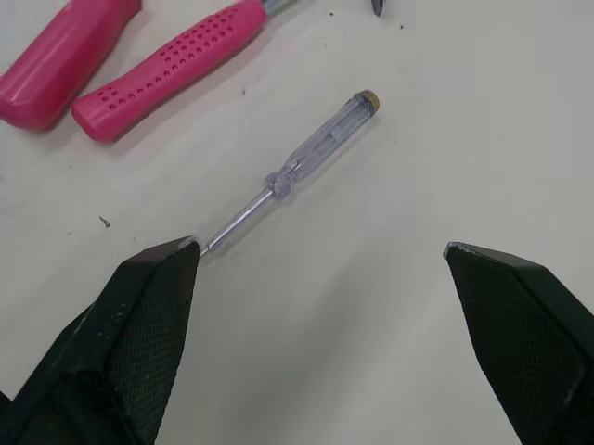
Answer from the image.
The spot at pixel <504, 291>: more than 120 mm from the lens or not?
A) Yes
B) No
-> B) No
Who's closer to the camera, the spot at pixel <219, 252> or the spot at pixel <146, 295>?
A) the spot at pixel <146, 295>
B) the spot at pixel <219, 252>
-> A) the spot at pixel <146, 295>
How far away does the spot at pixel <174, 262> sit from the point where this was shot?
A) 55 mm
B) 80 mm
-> B) 80 mm
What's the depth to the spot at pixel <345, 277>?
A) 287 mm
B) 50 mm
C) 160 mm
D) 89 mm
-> C) 160 mm
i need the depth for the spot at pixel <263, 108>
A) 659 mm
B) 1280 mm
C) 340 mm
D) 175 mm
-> D) 175 mm
